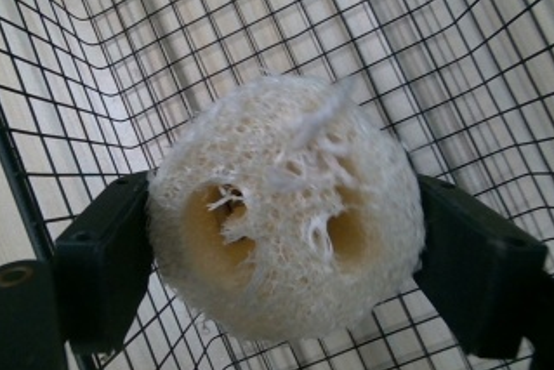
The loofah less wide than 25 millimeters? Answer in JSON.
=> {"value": false}
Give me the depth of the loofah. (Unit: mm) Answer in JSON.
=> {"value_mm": 70}
